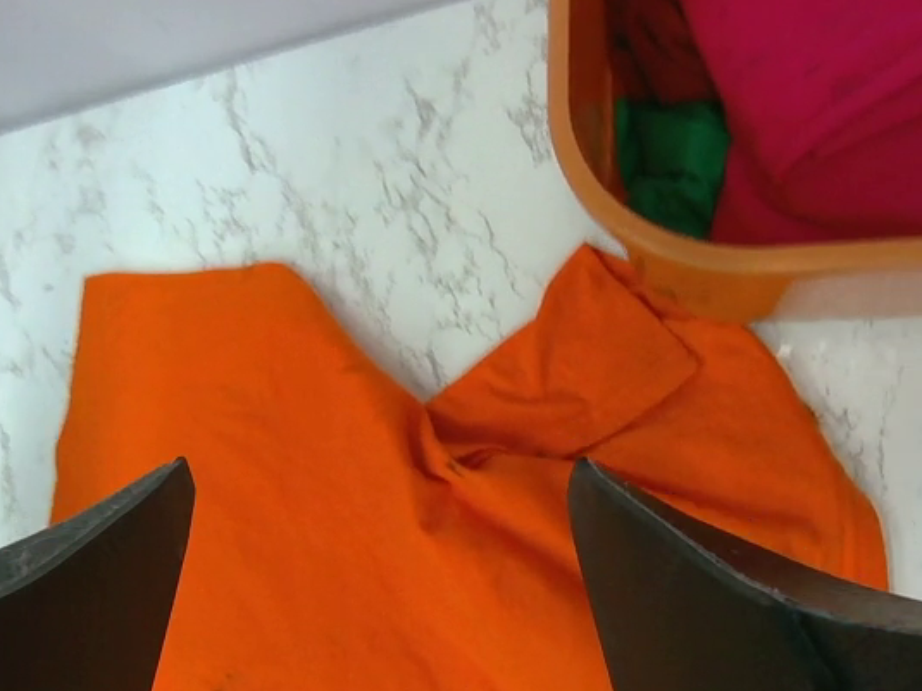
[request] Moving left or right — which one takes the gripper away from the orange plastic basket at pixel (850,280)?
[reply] Left.
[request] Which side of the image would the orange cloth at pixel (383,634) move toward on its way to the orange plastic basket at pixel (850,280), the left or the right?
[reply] Right.
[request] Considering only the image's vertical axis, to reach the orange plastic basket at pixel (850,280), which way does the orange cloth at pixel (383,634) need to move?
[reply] Up.
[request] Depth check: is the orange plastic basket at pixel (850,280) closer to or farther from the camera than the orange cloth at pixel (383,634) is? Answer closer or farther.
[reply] Closer.
